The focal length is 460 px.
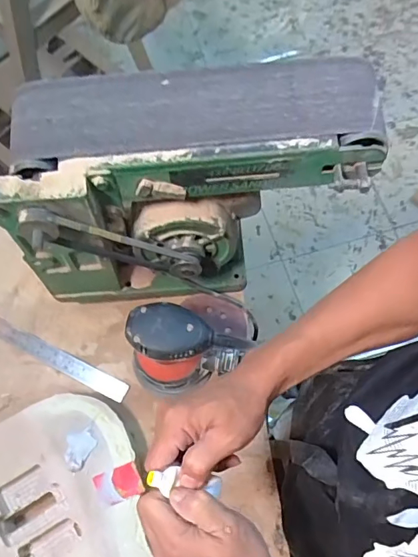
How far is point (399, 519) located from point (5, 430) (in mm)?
517

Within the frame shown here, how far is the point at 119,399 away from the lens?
66.4cm

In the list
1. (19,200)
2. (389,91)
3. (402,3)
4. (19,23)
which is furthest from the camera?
(402,3)

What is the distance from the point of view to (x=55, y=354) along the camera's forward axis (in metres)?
0.693

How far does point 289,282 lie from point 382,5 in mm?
1333

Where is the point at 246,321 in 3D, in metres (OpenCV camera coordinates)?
(0.058, 0.071, 0.715)

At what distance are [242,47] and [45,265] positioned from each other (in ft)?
5.348

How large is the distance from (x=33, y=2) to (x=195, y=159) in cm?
94.8

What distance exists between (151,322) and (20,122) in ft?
0.860

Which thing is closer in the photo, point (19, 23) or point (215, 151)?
point (215, 151)

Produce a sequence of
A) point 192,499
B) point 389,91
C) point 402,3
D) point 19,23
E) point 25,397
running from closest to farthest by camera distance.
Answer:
point 192,499
point 25,397
point 19,23
point 389,91
point 402,3

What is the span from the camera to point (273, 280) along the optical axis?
152.3cm

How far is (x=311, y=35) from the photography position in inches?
79.81

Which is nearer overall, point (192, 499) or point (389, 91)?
point (192, 499)

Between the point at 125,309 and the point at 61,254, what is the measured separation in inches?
5.66

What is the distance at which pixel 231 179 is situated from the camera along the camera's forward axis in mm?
548

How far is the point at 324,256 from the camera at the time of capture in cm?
157.9

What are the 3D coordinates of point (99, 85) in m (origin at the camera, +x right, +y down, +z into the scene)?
(-0.119, -0.201, 0.556)

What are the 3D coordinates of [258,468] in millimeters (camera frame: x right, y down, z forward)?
(70, 272, 618)

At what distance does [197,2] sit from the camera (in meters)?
2.002

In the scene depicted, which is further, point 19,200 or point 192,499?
point 19,200

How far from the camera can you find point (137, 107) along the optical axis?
54.8 centimetres

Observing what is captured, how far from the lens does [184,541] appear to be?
0.316 m
